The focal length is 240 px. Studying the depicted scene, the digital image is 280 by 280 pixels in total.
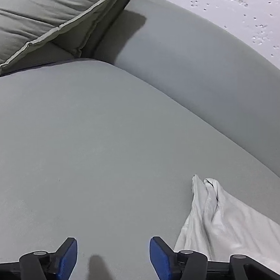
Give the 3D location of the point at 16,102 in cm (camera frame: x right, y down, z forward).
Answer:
(-21.1, -7.2, 37.9)

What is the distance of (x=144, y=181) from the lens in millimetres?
354

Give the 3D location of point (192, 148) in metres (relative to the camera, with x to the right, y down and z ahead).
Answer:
(0.109, 0.016, 0.497)

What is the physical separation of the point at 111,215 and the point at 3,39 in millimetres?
467

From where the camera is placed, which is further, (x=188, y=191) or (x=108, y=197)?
(x=188, y=191)

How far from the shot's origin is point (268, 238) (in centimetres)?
36.3

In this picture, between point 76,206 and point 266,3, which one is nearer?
point 76,206

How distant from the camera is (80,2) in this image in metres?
0.554

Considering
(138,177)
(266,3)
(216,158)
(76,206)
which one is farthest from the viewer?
(266,3)

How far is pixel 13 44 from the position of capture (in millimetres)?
479

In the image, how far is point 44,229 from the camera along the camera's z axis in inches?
8.87

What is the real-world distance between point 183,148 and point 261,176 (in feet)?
0.791

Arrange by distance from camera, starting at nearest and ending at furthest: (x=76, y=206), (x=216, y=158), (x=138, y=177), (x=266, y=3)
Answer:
(x=76, y=206) → (x=138, y=177) → (x=216, y=158) → (x=266, y=3)

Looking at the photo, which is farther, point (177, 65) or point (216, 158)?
point (177, 65)

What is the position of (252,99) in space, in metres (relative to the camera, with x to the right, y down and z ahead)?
(0.337, -0.133, 0.664)

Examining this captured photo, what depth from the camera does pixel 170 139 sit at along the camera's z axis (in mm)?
490

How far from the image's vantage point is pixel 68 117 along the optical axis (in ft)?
1.321

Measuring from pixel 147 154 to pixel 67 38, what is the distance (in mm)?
513

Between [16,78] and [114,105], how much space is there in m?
0.216

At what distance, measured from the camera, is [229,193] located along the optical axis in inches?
16.69

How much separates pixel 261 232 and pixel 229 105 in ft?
1.351

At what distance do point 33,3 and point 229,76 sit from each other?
57.4cm

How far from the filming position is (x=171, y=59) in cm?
71.4
